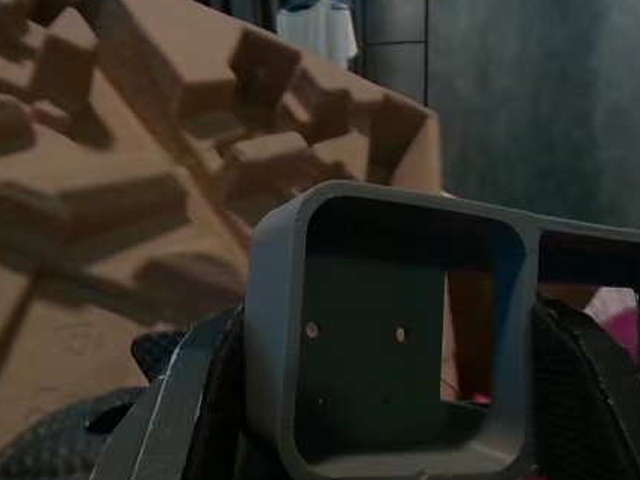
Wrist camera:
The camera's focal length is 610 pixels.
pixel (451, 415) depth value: 5in
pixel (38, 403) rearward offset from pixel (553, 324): 5in
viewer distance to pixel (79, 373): 9in
